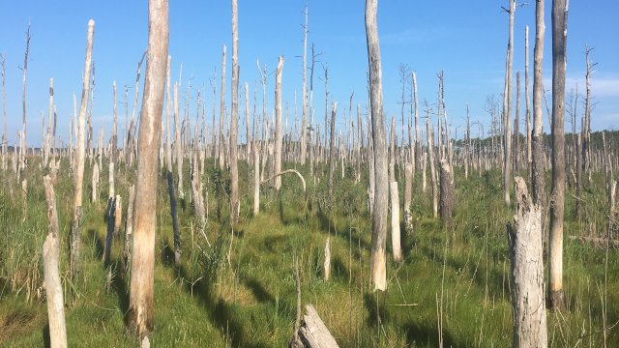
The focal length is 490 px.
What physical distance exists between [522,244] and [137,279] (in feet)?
8.97

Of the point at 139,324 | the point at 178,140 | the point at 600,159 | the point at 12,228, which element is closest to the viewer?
the point at 139,324

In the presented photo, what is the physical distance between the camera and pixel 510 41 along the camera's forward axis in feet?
45.8

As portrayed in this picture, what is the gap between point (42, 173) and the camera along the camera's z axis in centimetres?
1418

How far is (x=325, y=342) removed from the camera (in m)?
2.28

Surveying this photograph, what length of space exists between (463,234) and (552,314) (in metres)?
3.72

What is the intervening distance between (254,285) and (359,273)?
1.20m

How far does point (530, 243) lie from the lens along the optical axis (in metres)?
2.81

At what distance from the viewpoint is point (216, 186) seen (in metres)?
10.1

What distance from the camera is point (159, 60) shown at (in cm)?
380

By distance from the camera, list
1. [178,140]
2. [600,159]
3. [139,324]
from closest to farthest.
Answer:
[139,324] → [178,140] → [600,159]

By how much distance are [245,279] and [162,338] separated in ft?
5.03

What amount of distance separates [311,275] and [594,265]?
388 cm

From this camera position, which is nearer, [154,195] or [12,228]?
[154,195]

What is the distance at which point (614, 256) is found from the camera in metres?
6.41

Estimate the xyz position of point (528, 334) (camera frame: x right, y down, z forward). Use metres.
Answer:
(1.27, 0.93, 2.82)

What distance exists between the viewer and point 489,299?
4.73m

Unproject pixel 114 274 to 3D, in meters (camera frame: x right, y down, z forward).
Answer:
(-1.99, 1.02, 4.98)

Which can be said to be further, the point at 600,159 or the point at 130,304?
the point at 600,159

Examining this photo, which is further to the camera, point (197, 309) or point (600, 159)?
point (600, 159)

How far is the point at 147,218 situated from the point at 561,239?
3.75 metres

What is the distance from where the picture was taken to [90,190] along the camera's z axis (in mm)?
12016

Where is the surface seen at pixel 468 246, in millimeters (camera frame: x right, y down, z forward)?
(2349, 1064, 7191)
